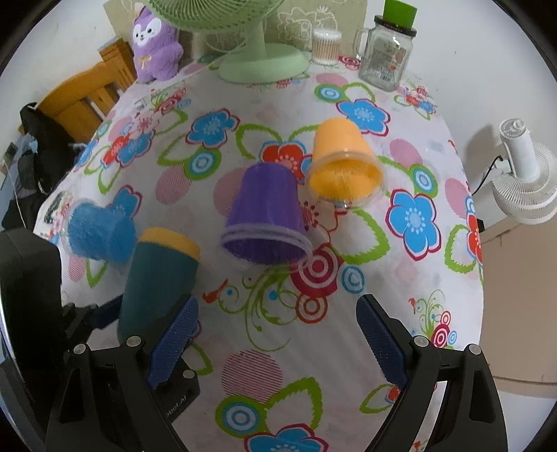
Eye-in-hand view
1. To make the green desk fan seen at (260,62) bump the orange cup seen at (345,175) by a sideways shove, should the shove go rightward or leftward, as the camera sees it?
Rightward.
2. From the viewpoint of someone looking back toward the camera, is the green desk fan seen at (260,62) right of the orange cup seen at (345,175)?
Yes.
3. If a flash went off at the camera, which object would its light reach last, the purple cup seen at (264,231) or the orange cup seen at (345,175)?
The orange cup.
